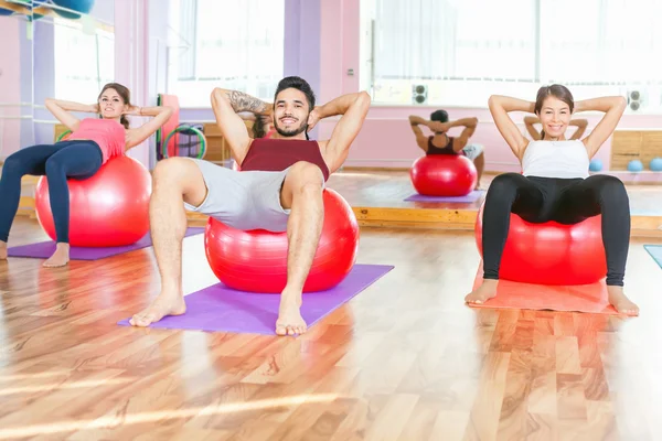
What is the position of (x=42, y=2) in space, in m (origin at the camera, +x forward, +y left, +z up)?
(5.62, 1.94, 1.47)

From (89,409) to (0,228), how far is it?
234 centimetres

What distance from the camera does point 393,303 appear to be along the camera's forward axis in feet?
9.98

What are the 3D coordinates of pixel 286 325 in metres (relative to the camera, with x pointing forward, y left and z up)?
(2.51, 0.13, -0.32)

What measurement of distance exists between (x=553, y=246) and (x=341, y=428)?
1679mm

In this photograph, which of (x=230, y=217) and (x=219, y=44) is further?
(x=219, y=44)

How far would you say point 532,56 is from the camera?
9.03m

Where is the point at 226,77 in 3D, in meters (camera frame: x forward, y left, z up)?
(9.84, 1.23, 1.69)

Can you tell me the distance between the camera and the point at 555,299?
3070 millimetres

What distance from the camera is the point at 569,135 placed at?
8633mm

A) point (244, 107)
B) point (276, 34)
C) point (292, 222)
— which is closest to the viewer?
point (292, 222)

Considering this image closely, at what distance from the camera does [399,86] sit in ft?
31.5

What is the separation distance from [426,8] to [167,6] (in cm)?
301

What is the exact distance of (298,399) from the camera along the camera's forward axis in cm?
189

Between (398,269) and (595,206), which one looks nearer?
(595,206)

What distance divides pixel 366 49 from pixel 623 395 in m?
8.08

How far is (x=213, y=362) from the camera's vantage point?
86.8 inches

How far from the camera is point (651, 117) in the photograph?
8.55 meters

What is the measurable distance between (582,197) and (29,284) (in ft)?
7.04

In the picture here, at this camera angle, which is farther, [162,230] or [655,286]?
[655,286]

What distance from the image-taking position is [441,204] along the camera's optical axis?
5.74 m

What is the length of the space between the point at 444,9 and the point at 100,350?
25.2 feet

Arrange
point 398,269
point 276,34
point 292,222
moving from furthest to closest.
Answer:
point 276,34, point 398,269, point 292,222
